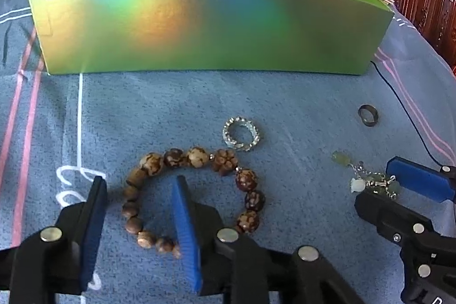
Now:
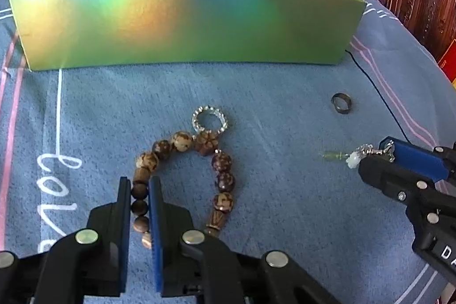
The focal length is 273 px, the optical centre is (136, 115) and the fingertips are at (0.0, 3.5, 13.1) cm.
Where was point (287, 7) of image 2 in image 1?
[311, 14]
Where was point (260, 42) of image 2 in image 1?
[286, 50]
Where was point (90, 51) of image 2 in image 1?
[112, 55]
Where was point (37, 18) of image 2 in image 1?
[57, 17]
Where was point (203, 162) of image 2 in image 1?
[223, 182]
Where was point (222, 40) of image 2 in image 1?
[248, 47]
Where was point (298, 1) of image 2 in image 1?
[322, 8]
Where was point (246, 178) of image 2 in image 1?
[278, 195]
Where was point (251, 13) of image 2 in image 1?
[276, 19]
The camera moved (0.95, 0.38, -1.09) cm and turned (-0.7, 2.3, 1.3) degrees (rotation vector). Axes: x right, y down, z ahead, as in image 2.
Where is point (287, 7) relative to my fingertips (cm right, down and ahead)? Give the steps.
Match in image 1: (311, 14)
Lens distortion: too large to triangulate
Depth ≈ 15.8 cm
Right of the camera ≈ 10.5 cm
Down from the camera ≈ -7.5 cm
From the fingertips = (right, down, depth) - fingertips = (10.5, -7.5, 15.8) - (0.0, 3.5, 13.1) = (10.5, -11.0, 2.7) cm
Between the fingers? no
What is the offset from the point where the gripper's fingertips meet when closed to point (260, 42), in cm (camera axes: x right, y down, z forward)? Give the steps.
Match in image 1: (286, 50)
Lens distortion: too large to triangulate
Depth ≈ 18.3 cm
Right of the camera ≈ 9.3 cm
Down from the camera ≈ -5.5 cm
From the fingertips = (right, down, depth) - fingertips = (9.3, -5.5, 18.3) - (0.0, 3.5, 13.1) = (9.3, -9.0, 5.2) cm
Between the fingers? no
